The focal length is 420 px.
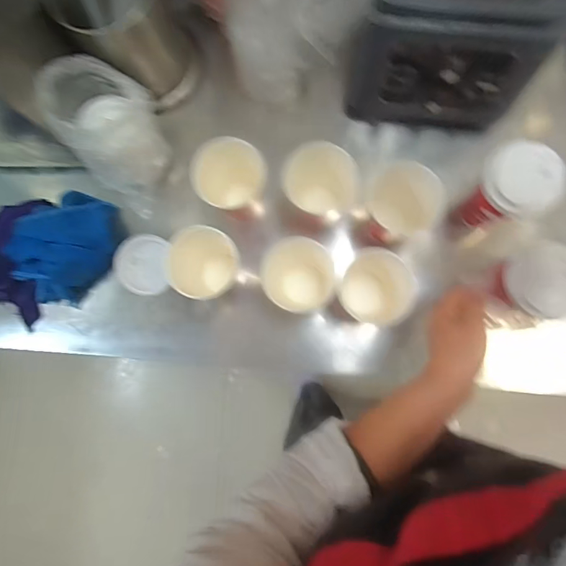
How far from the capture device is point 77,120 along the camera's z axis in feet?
1.727

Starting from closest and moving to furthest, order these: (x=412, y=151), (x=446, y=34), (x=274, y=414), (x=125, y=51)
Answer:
(x=446, y=34), (x=125, y=51), (x=412, y=151), (x=274, y=414)

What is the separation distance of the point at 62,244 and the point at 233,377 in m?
0.940

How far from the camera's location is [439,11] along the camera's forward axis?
1.428 feet

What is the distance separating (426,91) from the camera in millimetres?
534

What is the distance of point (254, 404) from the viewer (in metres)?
1.415

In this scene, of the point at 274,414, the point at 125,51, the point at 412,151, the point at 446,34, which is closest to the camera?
the point at 446,34

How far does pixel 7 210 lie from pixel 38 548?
1371mm

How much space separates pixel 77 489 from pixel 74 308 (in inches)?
47.34

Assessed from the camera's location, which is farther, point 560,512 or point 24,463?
point 24,463

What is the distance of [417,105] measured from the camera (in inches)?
22.09

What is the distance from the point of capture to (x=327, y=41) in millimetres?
486

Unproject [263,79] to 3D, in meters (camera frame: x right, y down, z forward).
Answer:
(-0.026, -0.272, 0.566)

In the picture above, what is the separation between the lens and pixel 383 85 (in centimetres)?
54.1

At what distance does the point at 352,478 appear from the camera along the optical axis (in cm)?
31.4

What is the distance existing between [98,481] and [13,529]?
31.3cm

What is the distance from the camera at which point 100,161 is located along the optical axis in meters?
0.529

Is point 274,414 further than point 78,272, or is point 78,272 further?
point 274,414

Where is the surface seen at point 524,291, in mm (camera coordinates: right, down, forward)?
(259, 10, 453)

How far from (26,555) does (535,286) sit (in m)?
1.795

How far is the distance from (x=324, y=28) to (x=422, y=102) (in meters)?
0.161

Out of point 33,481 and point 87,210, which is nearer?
point 87,210

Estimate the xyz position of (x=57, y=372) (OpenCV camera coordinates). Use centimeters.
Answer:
(-80.5, 31.8, 151.2)
